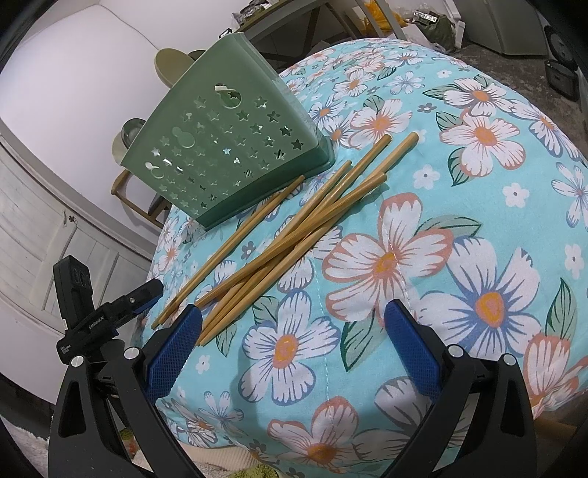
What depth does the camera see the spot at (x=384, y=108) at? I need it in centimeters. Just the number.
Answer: 17.6
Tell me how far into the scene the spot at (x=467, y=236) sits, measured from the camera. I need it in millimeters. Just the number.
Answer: 88
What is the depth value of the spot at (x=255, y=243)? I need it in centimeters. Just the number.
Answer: 19.5
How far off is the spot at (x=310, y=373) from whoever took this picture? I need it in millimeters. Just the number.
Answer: 106
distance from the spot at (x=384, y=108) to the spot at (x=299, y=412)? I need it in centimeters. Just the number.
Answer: 24.8
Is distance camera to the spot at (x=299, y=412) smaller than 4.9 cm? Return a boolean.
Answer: false
